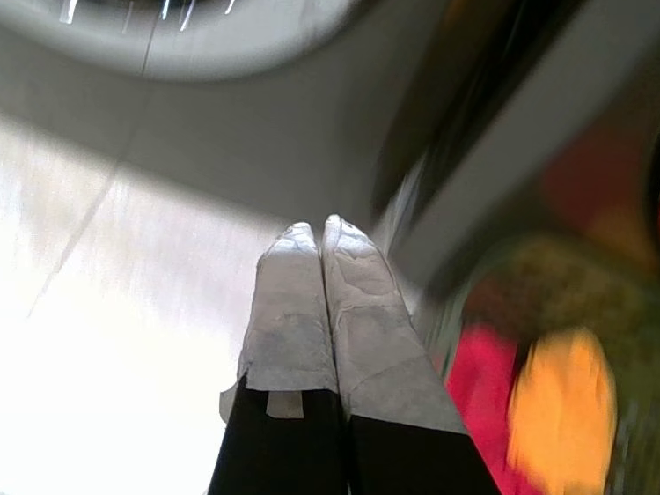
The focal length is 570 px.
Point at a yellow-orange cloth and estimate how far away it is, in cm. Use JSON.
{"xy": [561, 403], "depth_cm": 60.1}
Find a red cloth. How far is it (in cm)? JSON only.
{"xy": [479, 381], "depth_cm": 62.4}
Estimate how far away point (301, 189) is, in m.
0.666
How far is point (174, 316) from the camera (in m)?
0.772
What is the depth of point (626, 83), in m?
0.342
